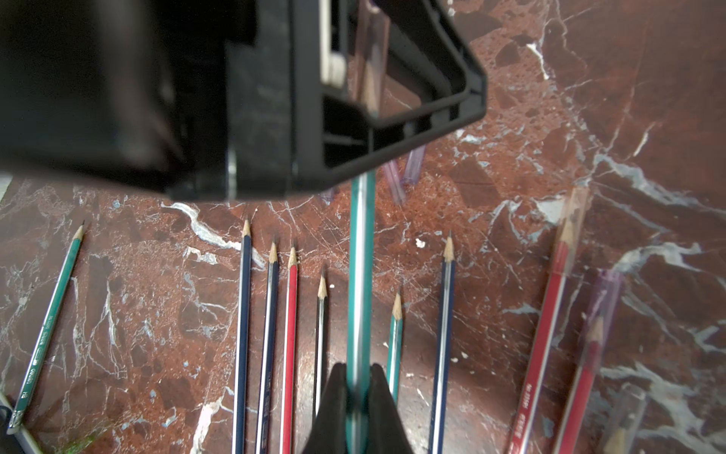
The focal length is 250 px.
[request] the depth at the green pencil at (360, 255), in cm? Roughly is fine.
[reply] 9 centimetres
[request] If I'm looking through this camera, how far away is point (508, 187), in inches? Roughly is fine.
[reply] 6 inches
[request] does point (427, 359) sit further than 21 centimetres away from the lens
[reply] No
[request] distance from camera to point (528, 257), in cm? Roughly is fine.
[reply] 14 centimetres
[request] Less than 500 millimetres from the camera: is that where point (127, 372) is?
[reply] Yes
